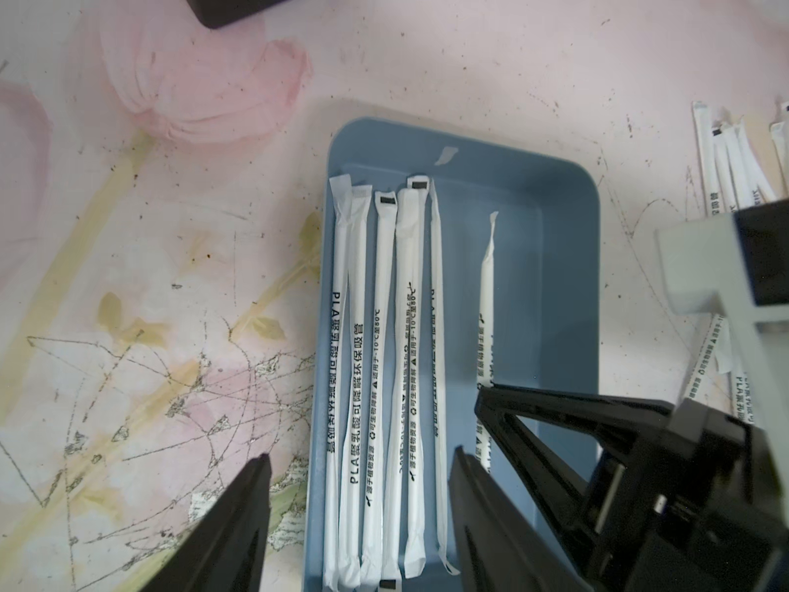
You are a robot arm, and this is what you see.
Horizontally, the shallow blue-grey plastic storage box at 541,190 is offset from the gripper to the right.
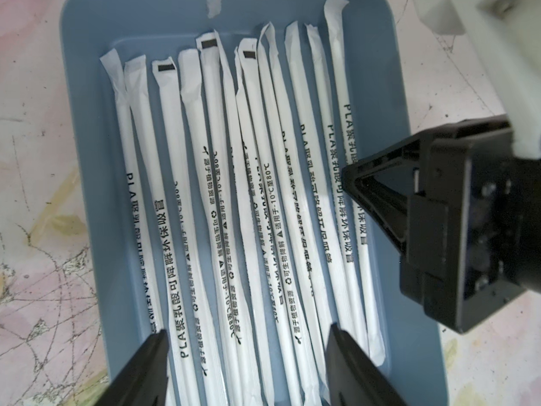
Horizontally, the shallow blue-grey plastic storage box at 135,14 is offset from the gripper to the left.
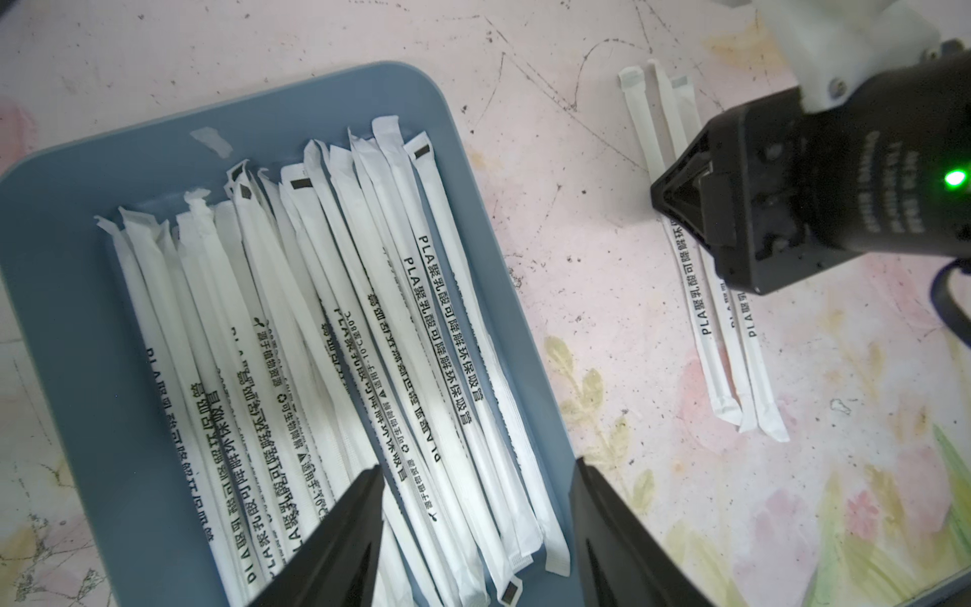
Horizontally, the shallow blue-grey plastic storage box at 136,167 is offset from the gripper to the left.
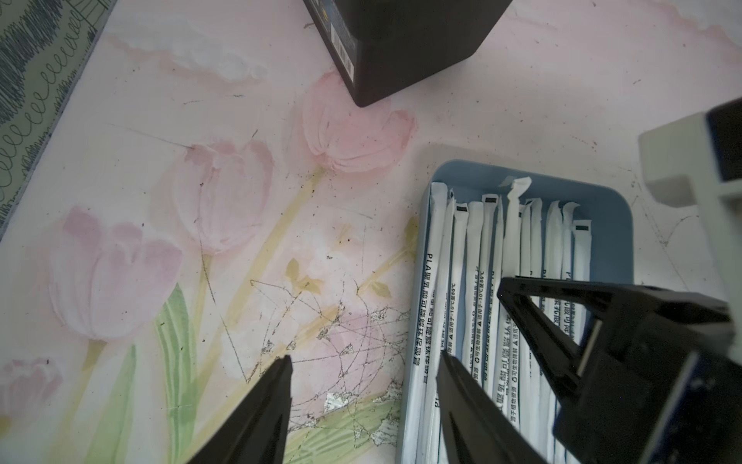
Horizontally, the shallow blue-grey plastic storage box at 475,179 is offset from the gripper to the right.
